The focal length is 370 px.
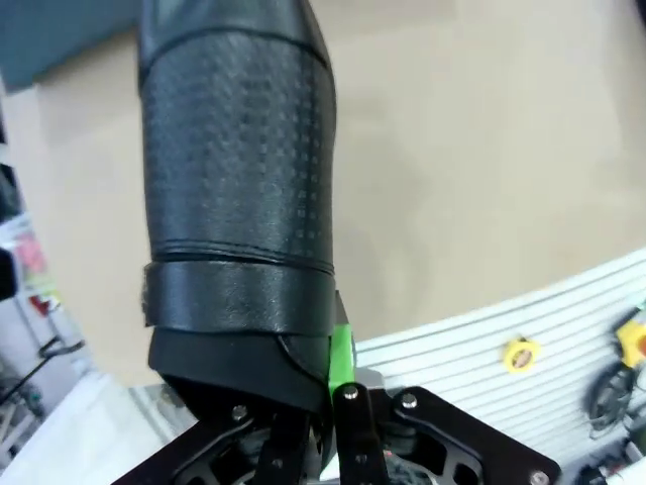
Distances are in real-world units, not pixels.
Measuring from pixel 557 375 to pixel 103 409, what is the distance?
169.0 cm

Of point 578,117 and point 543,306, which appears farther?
point 543,306

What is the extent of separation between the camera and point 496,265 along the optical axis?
0.354 metres

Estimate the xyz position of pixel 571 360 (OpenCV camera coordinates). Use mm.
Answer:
(460, 207, 550)

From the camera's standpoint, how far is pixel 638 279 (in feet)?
1.629

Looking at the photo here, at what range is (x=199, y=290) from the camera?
0.099 meters

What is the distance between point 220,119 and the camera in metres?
0.100

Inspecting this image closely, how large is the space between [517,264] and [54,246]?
0.533 m

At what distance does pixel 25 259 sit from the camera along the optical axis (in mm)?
1143

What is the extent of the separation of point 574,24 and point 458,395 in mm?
580

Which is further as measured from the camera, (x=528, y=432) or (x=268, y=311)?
(x=528, y=432)

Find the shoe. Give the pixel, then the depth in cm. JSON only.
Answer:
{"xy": [243, 182], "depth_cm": 10.2}

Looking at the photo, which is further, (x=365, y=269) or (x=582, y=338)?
(x=582, y=338)

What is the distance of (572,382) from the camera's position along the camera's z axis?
1.856ft

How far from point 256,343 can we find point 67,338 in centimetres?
180.3

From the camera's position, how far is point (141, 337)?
0.394 meters

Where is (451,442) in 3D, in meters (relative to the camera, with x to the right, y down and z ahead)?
(0.035, 0.052, 0.086)

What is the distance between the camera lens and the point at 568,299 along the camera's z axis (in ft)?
1.683
